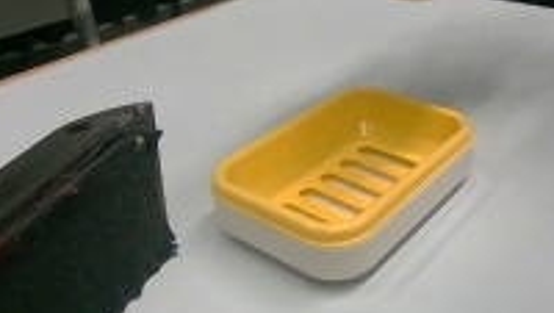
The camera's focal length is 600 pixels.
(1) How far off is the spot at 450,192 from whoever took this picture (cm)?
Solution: That's 33.4 cm.
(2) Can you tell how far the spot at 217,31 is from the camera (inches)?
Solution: 23.4 in.
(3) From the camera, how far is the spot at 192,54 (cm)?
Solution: 54.9 cm or so.
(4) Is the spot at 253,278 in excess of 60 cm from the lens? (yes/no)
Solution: no
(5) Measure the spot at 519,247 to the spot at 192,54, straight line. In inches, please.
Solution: They're about 13.9 in apart.
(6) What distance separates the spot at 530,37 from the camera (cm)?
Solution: I'd say 51.1 cm.
